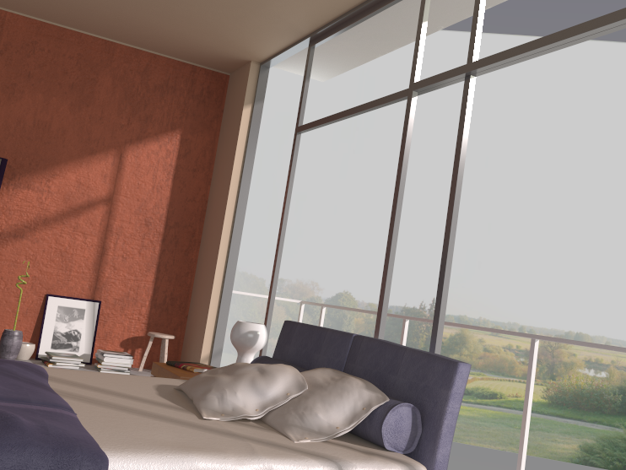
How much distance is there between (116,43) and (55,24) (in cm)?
53

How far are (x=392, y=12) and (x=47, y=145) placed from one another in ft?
10.8

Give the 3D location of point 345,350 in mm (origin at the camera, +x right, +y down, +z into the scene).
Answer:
(157, 555, 3618)

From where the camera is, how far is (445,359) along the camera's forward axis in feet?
9.58

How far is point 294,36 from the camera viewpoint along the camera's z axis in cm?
598

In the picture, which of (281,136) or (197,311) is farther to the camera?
(281,136)

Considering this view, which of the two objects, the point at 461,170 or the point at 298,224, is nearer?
the point at 461,170

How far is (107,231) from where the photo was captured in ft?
22.3

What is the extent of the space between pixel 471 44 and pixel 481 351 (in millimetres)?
19407

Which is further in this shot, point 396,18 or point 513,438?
point 513,438

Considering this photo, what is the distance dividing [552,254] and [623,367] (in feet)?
12.4

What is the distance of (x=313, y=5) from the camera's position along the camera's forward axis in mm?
5284

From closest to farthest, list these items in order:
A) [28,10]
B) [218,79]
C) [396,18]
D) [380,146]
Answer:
[396,18] → [28,10] → [218,79] → [380,146]

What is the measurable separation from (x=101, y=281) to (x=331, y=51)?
9.40 feet

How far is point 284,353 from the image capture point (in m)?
4.18

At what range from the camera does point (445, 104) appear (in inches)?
926

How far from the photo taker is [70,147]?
262 inches

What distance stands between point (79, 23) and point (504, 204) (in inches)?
710

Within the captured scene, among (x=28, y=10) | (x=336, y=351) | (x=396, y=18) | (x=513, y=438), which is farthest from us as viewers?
(x=513, y=438)

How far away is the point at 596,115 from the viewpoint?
22385 mm

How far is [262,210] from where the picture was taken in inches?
964

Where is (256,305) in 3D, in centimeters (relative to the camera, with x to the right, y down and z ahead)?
(-179, 226, 2414)

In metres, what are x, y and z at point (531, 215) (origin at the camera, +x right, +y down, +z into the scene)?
(6.65, -0.59, 22.47)
